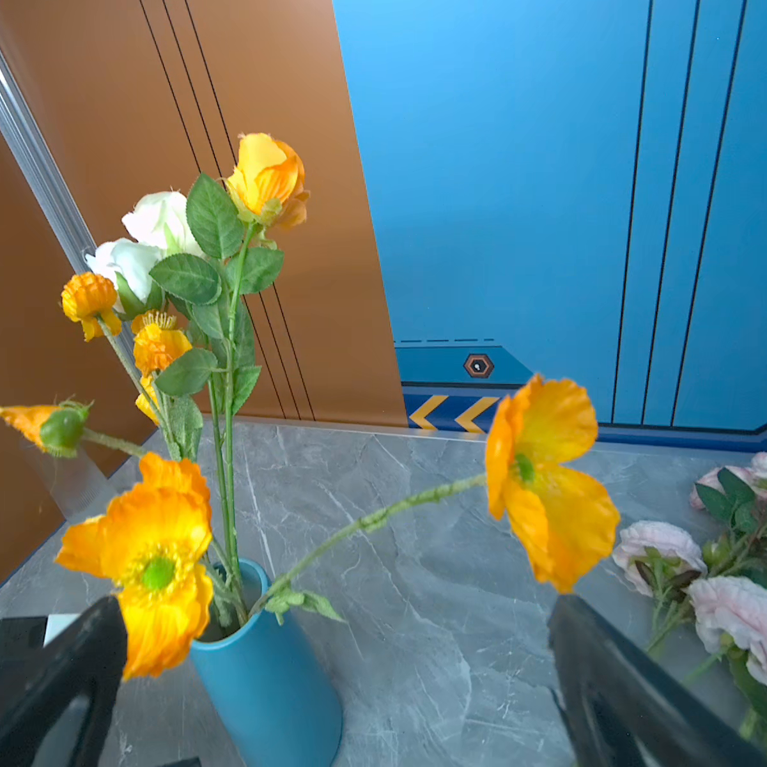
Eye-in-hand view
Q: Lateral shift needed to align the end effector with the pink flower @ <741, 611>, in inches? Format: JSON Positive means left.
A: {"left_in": -13.3}
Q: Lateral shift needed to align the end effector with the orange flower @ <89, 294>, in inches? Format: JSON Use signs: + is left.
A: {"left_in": 6.2}
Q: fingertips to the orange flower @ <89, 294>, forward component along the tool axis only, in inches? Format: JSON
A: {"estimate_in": 8.3}
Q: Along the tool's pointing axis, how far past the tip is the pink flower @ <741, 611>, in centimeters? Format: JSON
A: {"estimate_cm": 16.9}
